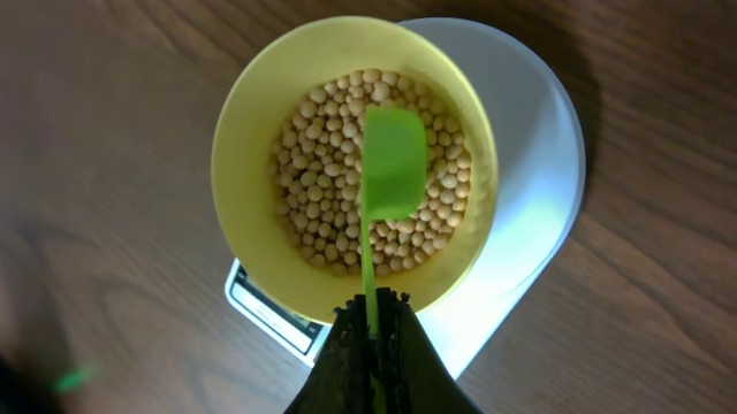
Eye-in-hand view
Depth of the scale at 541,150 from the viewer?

158 mm

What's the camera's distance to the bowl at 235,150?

172 mm

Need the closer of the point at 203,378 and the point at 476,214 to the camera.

the point at 476,214

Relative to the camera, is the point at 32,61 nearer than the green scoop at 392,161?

no

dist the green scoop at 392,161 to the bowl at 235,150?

76 mm

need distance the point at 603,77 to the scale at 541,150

62 mm

